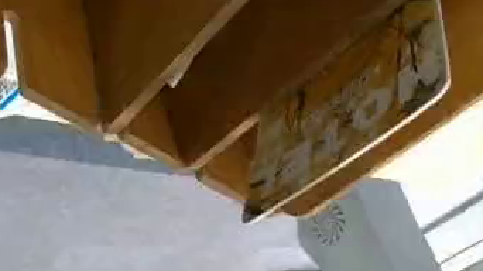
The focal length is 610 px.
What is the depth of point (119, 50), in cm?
15.9
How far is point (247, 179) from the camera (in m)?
0.183
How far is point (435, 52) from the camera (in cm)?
11.1
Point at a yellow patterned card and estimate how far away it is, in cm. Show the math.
Pixel: (349, 99)
Endpoints: (248, 185), (444, 31)
Size in the image = √((444 - 248)² + (185 - 31)²) = 249 px
Real size ≈ 5.4 cm
Distance from the camera = focal length × real size / size in the image = 610 × 5.4 / 249 = 13.2 cm
